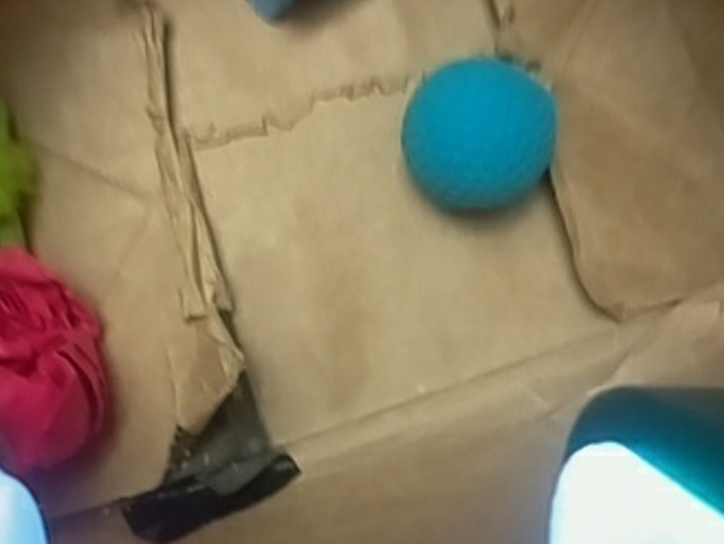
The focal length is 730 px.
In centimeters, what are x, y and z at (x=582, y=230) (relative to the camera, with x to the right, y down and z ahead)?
(6.3, -1.2, 21.6)

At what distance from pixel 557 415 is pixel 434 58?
0.357 feet

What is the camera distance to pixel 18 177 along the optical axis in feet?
0.626

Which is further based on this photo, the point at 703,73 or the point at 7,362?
the point at 703,73

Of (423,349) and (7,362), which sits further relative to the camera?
(423,349)

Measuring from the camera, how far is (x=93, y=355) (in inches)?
7.39

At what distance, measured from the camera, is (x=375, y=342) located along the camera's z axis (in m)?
0.214

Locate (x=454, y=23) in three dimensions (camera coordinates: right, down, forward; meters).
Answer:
(0.028, -0.075, 0.217)

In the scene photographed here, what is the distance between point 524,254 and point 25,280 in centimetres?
13.9

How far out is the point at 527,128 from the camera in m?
0.188

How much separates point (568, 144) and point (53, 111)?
152 millimetres

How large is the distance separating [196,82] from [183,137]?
0.018 m

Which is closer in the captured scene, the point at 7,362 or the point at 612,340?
the point at 7,362

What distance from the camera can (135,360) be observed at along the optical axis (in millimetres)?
201

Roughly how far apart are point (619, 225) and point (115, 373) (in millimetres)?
150

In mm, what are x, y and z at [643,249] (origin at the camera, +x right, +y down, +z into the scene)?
(81, -6, 218)

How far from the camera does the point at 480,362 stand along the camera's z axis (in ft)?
0.710

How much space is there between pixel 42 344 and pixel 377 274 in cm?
9.4

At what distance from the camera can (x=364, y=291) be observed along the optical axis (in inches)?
8.42

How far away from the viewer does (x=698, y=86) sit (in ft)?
0.725

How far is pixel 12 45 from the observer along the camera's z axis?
199mm
